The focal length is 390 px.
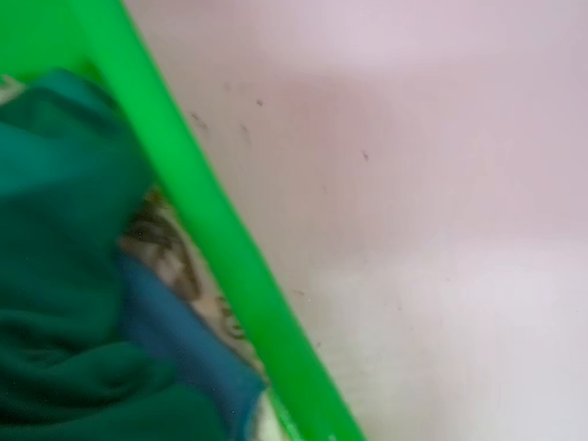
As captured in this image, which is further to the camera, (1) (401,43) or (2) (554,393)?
(1) (401,43)

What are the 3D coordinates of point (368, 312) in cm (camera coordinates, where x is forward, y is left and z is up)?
(21.9, -4.3, -5.0)

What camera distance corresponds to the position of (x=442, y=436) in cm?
20.1

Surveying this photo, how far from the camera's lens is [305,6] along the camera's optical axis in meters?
0.267

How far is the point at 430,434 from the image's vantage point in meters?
0.201

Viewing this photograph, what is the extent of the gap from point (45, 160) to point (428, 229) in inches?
7.41

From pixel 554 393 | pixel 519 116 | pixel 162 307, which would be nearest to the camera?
pixel 162 307

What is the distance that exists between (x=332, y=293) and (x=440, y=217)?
7.9 centimetres

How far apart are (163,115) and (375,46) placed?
6.58 inches

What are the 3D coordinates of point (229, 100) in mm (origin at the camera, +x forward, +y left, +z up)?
(252, 37, 66)

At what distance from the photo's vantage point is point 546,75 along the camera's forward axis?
256 millimetres

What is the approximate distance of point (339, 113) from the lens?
24.9 cm

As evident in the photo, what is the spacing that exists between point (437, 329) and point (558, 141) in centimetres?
14.4

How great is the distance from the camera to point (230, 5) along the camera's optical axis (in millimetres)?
268

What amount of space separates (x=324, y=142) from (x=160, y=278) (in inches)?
4.68

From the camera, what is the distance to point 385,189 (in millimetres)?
237

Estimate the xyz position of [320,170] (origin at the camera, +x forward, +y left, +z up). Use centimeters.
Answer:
(24.1, -1.7, 2.7)

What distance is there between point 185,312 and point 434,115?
0.184m

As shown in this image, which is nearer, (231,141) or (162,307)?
(162,307)

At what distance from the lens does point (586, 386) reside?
0.673ft

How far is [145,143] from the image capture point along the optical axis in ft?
0.476

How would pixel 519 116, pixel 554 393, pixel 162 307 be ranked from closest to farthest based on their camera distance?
pixel 162 307
pixel 554 393
pixel 519 116

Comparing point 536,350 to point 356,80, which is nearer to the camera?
point 536,350
